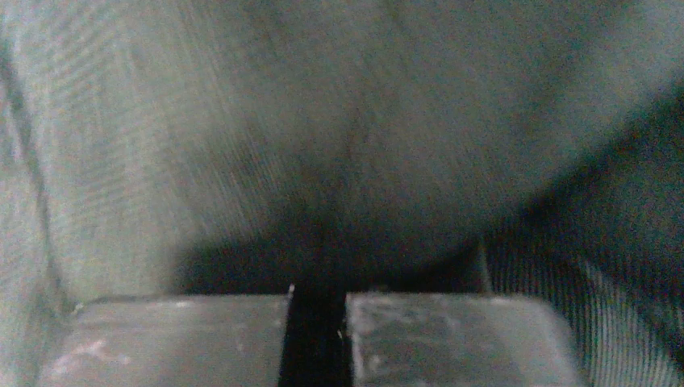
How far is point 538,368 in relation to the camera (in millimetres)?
30

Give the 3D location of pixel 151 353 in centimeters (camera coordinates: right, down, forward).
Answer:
(-1.7, 1.4, 3.1)

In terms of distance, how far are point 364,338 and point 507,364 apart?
13 mm

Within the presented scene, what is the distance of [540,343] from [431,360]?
0.010 metres

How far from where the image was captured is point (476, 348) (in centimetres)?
3.1

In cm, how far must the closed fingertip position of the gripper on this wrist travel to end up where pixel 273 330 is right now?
11.3

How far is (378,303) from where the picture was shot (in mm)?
35

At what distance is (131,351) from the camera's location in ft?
0.103

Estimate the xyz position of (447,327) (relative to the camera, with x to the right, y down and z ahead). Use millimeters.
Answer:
(10, 12, 33)

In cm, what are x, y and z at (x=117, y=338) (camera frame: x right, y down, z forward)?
(-2.0, 1.3, 3.2)

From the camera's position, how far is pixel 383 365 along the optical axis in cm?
3.1

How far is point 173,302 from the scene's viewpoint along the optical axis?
0.035 meters

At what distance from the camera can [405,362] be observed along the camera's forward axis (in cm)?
3.1

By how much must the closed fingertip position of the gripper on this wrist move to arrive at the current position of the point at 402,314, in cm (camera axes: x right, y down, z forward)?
(0.9, -0.7, -11.6)

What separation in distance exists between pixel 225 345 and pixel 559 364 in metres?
0.030

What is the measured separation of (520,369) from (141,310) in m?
0.036

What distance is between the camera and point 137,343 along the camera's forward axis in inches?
1.25

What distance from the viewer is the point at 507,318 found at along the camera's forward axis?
1.30 inches
